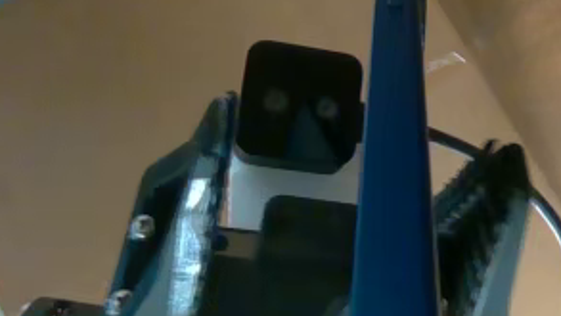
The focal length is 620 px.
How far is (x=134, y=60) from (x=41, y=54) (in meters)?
0.138

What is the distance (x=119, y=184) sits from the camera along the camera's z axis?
93.5 centimetres

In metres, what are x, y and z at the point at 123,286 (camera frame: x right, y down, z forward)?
(-0.041, 0.034, 0.181)

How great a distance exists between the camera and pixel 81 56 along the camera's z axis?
3.072 ft

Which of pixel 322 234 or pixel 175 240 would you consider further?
pixel 322 234

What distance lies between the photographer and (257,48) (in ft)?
0.752

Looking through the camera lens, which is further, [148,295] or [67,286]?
[67,286]

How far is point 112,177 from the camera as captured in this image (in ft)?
3.070

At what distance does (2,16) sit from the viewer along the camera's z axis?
96.2 centimetres

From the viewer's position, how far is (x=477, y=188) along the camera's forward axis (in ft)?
0.459

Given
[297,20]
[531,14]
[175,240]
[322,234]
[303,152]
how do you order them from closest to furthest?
[175,240], [322,234], [303,152], [531,14], [297,20]

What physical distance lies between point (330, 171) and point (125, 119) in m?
0.741

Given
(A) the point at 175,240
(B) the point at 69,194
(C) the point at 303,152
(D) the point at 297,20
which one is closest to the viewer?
(A) the point at 175,240

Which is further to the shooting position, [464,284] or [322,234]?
[322,234]

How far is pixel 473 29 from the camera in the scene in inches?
28.85

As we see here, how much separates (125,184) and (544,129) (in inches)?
22.78

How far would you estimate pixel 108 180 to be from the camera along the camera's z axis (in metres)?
0.937

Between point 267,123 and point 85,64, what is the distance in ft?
2.521

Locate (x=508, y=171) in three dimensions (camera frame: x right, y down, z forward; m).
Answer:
(0.050, 0.003, 0.131)

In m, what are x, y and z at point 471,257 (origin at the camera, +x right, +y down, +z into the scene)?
(0.043, 0.023, 0.138)

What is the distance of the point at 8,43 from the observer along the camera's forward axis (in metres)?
0.961

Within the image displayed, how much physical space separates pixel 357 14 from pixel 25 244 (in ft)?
1.870

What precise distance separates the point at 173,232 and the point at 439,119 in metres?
0.749
